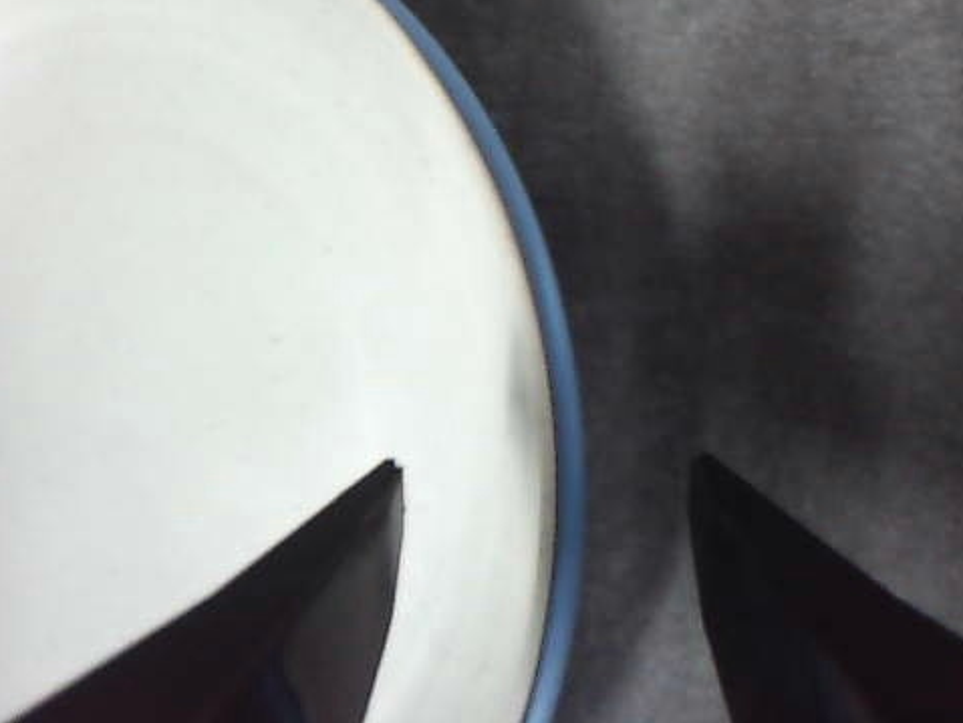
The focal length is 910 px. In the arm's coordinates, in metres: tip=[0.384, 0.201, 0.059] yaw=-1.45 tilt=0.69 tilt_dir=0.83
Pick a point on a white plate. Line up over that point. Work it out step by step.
White plate: pixel (206, 272)
Where the gripper would land: (549, 489)
Gap right in the image ≈ -0.075 m
Gap up in the image ≈ 0.034 m
Image right, in the arm's axes = (cos(yaw), sin(yaw)) = (cos(-1.45), sin(-1.45)) = (0.121, -0.993)
Image up, in the arm's axes = (-sin(yaw), cos(yaw)) = (0.993, 0.121)
Move = gap right × image right + gap up × image up = -0.075 × (0.121, -0.993) + 0.034 × (0.993, 0.121) = (0.025, 0.079) m
Target = tip + move = (0.384, 0.201) + (0.025, 0.079) = (0.409, 0.280) m
Length of the move = √(0.025² + 0.079²) = 0.083 m
Lined up to begin with (within 0.02 m)? 0.083 ≥ 0.02, so no
